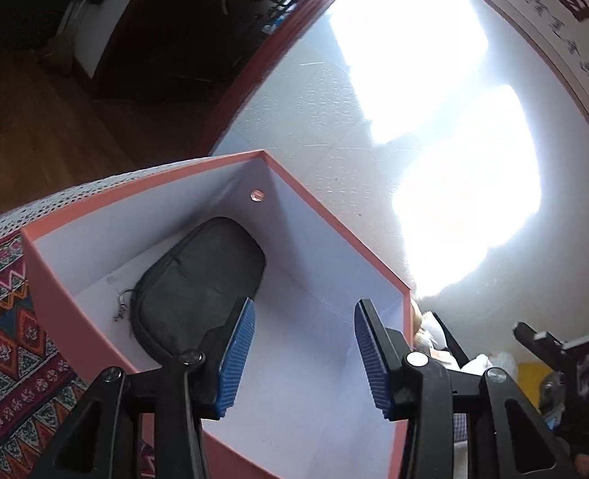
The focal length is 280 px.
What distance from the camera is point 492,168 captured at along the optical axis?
1.863ft

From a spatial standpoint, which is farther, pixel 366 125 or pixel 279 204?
pixel 366 125

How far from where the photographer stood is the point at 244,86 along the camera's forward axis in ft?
2.29

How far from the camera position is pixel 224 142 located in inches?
30.71

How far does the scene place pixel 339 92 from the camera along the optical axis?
25.08 inches

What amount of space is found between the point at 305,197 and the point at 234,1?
1.55 metres

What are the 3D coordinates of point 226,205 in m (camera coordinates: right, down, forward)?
(-0.096, -0.048, 0.379)

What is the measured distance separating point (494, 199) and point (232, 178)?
2.153 feet

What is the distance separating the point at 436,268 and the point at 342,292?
1.517ft

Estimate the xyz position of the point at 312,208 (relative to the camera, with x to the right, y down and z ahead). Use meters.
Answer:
(0.022, -0.039, 0.349)

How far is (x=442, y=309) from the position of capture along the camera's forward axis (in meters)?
0.73

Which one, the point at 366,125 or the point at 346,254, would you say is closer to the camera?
the point at 346,254

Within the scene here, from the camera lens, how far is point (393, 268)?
742mm

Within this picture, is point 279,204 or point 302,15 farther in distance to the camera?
point 302,15

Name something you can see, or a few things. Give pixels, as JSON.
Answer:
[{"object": "black zip pouch", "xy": [198, 283]}, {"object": "pink box", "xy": [122, 220]}, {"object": "wooden floor", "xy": [9, 121]}]

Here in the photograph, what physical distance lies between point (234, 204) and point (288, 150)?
408 mm

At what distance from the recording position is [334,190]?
0.73 metres

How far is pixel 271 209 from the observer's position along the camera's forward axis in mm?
365
